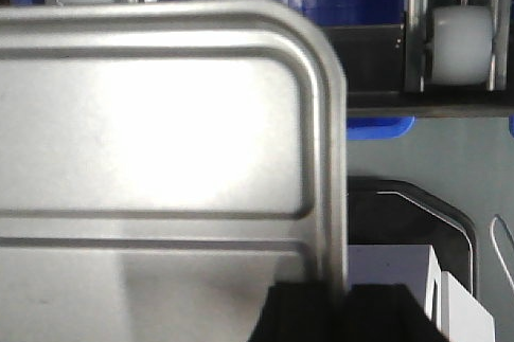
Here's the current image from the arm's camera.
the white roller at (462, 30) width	0.9 in
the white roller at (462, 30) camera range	7.8 in
